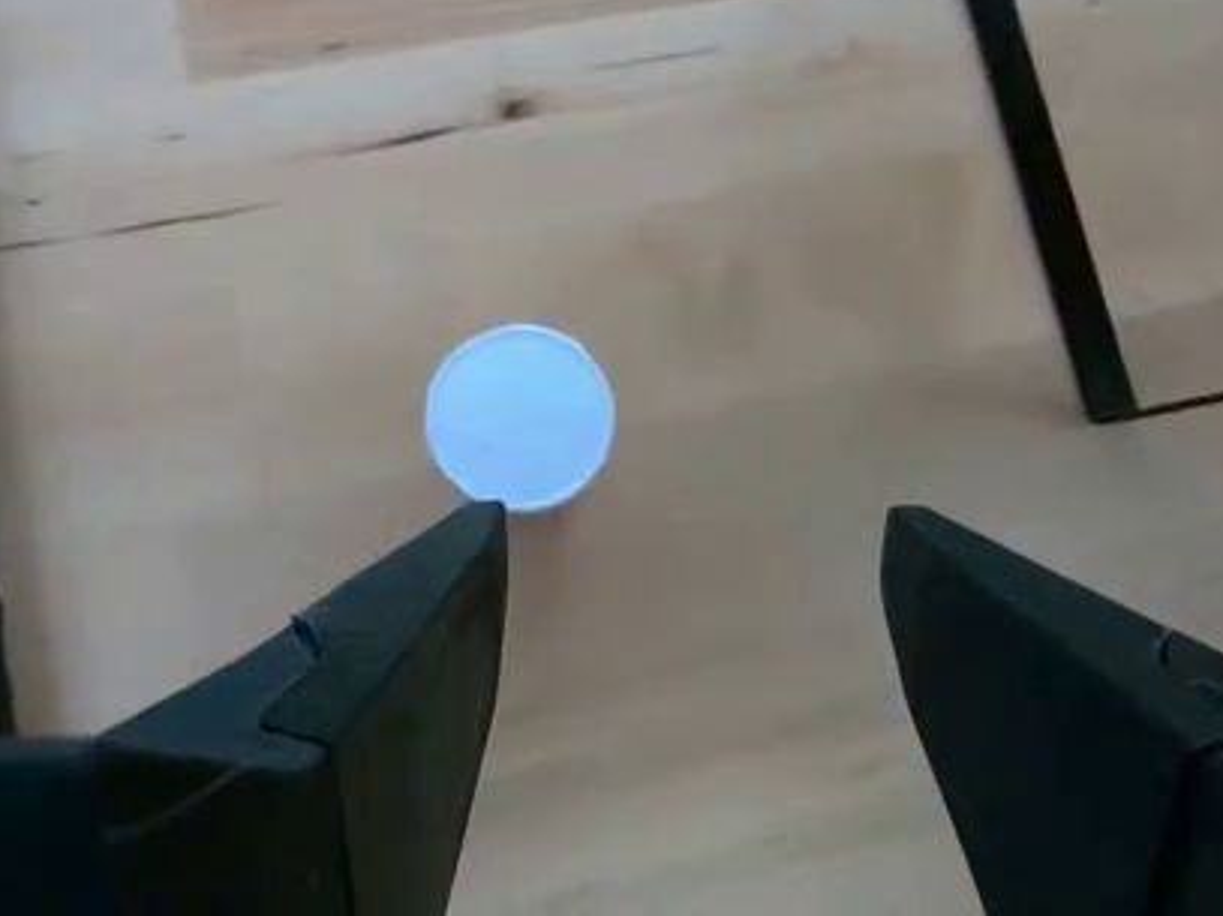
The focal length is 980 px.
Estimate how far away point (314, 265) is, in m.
0.209
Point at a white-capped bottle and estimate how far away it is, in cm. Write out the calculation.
Position in the image: (521, 415)
Opposite edges: (425, 417), (614, 417)
Apparent span = 614 - 425 = 189 px
Physical span: about 2.7 cm
Distance from the camera = focal length * physical span / apparent span = 980 * 2.7 / 189 = 14.0 cm
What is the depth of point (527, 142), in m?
0.217
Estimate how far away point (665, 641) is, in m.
0.202
